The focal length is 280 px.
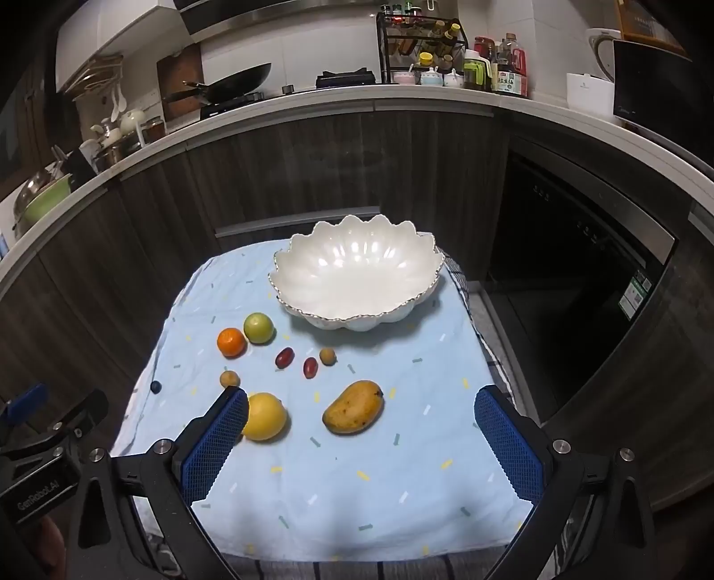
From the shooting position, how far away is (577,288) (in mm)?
466

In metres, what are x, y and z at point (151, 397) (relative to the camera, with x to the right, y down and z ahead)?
(-0.340, 0.145, 0.332)

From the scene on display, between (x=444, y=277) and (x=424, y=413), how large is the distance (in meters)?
0.249

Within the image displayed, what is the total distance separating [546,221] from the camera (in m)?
0.541

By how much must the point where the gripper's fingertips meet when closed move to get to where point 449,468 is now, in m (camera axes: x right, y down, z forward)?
(0.095, 0.138, 0.122)

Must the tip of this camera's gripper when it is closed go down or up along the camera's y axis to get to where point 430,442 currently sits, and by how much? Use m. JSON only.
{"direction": "down", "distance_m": 0.116}

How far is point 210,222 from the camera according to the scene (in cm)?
82.3

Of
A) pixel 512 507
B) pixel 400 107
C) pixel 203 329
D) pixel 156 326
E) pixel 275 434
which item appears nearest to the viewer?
pixel 512 507

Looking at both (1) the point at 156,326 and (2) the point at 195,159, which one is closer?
(2) the point at 195,159

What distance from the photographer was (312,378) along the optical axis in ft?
1.176

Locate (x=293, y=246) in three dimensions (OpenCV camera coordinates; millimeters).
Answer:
(-125, -116, 494)

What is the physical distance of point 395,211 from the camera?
838 mm

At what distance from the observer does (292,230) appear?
2.855ft

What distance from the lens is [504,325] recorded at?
871mm

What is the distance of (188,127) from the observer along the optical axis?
0.558m

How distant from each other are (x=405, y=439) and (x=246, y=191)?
0.814 meters

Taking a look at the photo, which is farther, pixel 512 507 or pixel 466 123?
pixel 466 123

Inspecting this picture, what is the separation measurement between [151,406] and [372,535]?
14.48 inches

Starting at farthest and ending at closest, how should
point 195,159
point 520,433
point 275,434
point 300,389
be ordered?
point 195,159 → point 300,389 → point 275,434 → point 520,433

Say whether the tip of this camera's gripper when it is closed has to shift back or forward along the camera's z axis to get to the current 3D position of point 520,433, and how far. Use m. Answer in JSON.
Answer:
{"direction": "back", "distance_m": 0.060}

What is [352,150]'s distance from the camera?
692 mm

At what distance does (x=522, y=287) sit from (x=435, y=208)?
0.373 m

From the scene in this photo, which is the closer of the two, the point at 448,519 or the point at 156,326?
the point at 448,519

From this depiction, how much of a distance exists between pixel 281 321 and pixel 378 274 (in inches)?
7.49

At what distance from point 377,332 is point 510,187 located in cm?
64.4

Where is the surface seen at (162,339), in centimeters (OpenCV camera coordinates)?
(-36.9, 5.9, 41.3)

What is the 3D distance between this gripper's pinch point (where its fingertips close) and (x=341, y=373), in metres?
0.240
